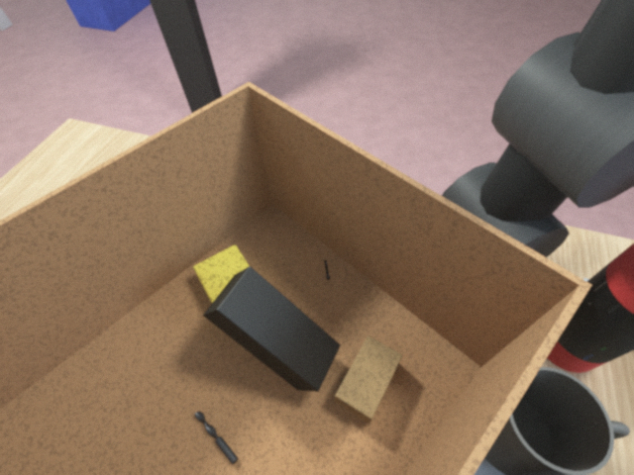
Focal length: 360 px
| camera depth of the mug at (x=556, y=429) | 15.3 inches. |
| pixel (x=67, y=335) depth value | 17.7 inches. |
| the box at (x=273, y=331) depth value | 15.2 inches. |
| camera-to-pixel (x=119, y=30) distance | 90.5 inches. |
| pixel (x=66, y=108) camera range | 72.1 inches. |
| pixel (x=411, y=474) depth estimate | 13.6 inches. |
